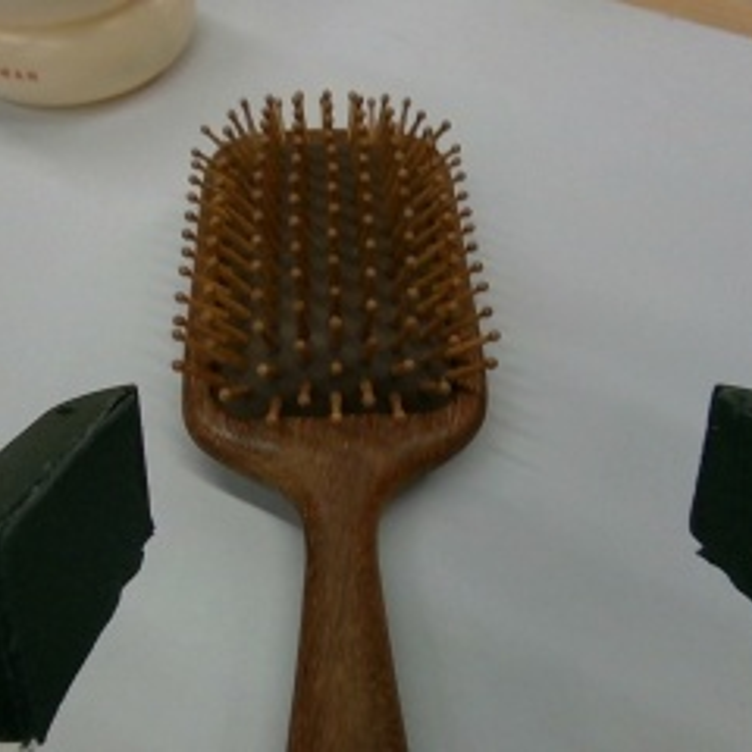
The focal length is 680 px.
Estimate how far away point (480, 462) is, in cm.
18.8
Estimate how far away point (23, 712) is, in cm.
6.8
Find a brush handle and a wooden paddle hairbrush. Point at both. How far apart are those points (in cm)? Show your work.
Brush handle: at (343, 706), depth ~ 14.0 cm
Wooden paddle hairbrush: at (333, 365), depth ~ 18.4 cm
Offset across the image ~ 7.2 cm
Depth offset = 18.4 - 14.0 = 4.4 cm
Total distance = sqrt(offset across the image**2 + depth offset**2) = sqrt(7.2**2 + 4.4**2) = 8.4 cm
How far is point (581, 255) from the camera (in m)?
0.230
